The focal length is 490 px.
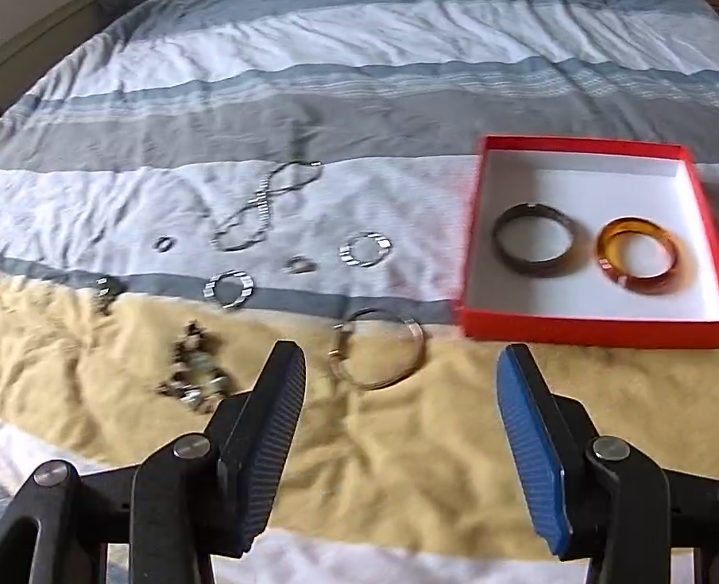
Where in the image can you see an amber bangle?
(642,257)

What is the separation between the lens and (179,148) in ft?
2.02

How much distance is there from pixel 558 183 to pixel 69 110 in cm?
91.1

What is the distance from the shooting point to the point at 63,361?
0.40 metres

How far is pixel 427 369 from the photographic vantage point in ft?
1.15

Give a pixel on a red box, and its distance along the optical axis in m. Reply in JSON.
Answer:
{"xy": [594, 321], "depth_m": 0.303}

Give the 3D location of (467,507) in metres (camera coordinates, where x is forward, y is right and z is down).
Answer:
(0.277, 0.063, 0.134)

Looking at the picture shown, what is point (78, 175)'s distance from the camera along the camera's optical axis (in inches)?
24.66

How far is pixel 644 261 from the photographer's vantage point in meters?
0.36

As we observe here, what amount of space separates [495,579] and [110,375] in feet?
1.09

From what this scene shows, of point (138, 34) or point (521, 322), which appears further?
point (138, 34)

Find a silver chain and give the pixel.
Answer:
[263,204]

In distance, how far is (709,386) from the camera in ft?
0.92

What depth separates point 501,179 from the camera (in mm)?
454

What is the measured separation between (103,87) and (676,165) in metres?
1.02

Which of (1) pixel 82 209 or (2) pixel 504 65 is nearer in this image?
(1) pixel 82 209

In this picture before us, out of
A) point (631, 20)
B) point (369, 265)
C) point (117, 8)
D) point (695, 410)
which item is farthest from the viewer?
point (117, 8)

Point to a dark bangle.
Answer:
(535, 240)

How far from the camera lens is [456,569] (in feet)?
0.82

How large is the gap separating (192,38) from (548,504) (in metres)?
1.17

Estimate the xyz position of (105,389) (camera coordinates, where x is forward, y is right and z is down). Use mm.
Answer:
(372, -216, 88)

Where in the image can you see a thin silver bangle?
[378,359]
